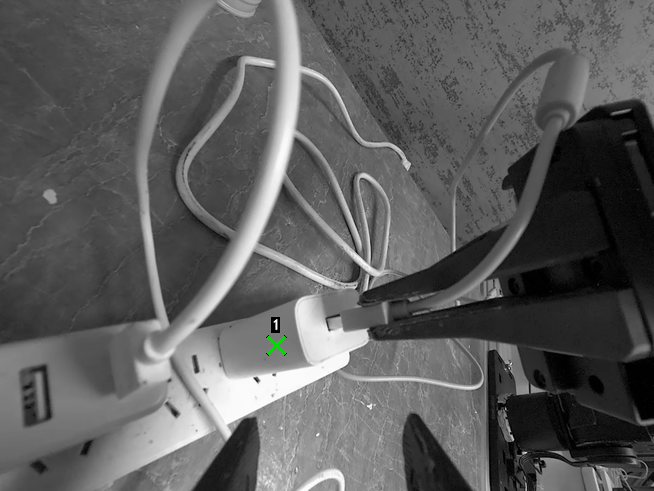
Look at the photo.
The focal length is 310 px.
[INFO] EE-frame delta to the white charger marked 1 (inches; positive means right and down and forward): -0.9, 0.0, 1.4
